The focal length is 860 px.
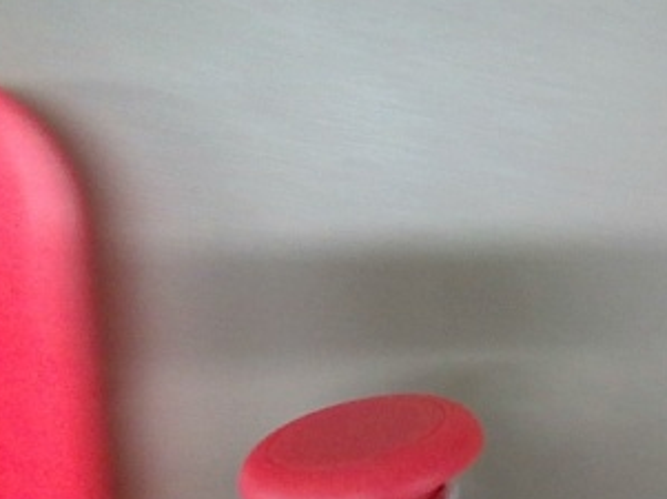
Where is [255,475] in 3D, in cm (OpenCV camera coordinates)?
(-1.2, 3.5, 13.4)

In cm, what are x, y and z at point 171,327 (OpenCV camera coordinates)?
(-4.2, 2.1, 23.4)

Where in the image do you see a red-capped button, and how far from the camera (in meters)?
[364, 457], 0.129 meters

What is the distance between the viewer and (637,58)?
0.219 meters

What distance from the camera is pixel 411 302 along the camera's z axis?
229 mm

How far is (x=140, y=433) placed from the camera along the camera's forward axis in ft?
0.778

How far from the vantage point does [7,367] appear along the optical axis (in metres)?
0.237

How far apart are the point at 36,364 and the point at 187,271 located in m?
0.044

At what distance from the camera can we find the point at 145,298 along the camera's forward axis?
0.235 m

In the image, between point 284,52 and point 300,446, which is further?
point 284,52

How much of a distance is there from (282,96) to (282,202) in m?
0.027

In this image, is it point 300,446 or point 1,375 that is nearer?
point 300,446

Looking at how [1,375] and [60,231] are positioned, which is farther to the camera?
[1,375]

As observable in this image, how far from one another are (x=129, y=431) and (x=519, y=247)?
115mm

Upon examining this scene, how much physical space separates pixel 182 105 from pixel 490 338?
0.100 meters

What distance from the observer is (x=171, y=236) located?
23.3cm

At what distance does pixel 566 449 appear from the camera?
227mm

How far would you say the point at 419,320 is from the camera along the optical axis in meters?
0.229
